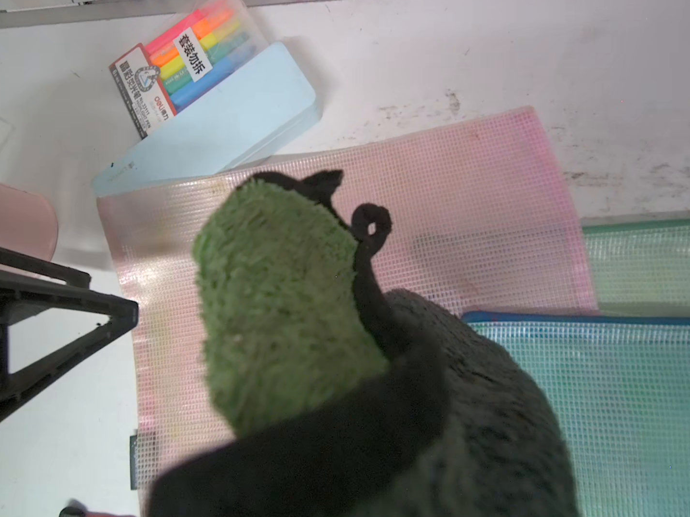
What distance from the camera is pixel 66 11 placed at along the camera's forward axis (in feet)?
1.038

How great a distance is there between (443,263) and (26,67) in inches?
17.94

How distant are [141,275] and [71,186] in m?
0.116

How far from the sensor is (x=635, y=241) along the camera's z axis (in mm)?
233

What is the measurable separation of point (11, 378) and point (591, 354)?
325mm

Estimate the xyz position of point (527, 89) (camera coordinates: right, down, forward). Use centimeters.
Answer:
(13.7, -12.0, 25.7)

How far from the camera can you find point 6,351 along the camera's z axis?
14.0cm

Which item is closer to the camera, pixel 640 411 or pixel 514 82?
pixel 640 411

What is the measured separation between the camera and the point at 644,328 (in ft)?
0.730

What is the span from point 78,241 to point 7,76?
209mm

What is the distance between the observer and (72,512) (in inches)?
9.22

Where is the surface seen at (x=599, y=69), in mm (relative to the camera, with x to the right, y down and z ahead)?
(187, -131, 256)

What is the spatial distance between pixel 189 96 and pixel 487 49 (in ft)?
0.816

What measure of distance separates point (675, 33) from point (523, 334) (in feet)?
0.778

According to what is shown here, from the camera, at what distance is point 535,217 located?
0.788ft

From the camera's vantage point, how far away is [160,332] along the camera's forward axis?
0.251 meters

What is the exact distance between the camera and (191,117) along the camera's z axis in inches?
9.93

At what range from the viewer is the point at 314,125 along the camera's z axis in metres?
0.268

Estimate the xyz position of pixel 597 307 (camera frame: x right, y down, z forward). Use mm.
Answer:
(163, 30, 231)

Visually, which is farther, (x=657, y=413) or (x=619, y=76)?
(x=619, y=76)
